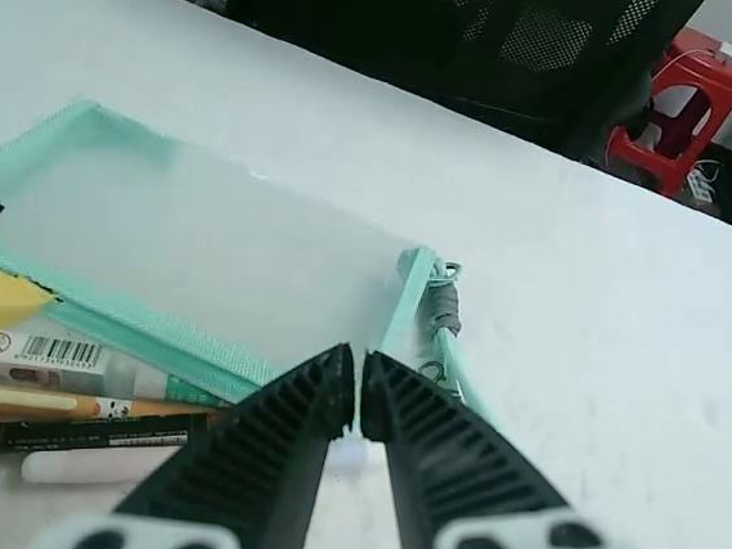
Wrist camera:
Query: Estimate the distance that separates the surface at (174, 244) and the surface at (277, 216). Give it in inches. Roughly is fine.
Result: ~2in.
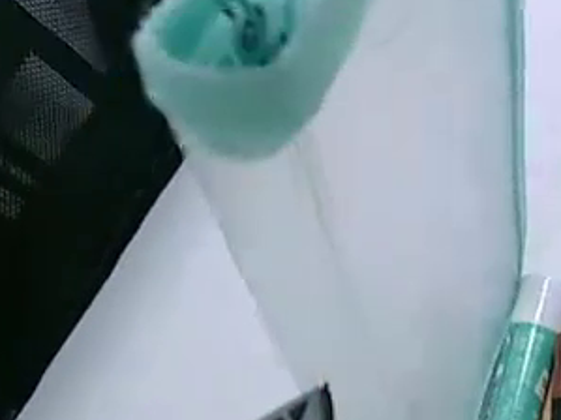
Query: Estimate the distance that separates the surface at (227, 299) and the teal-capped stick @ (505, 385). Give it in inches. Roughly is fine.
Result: ~8in.
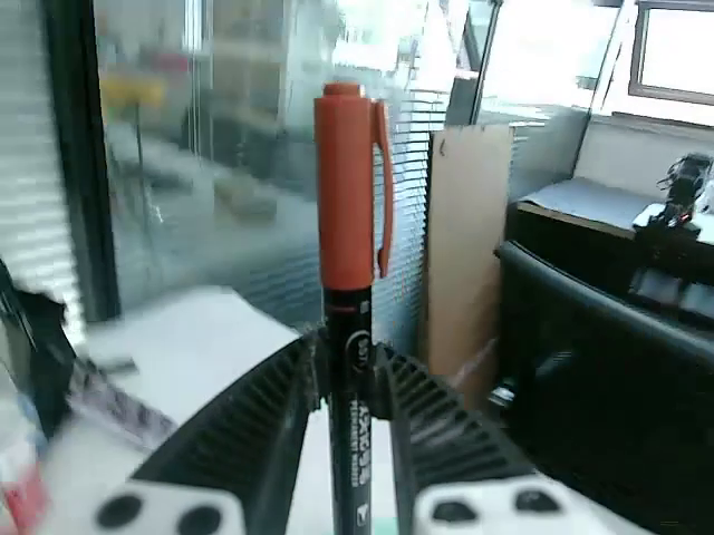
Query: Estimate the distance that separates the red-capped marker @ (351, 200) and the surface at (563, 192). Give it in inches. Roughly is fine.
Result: ~66in.
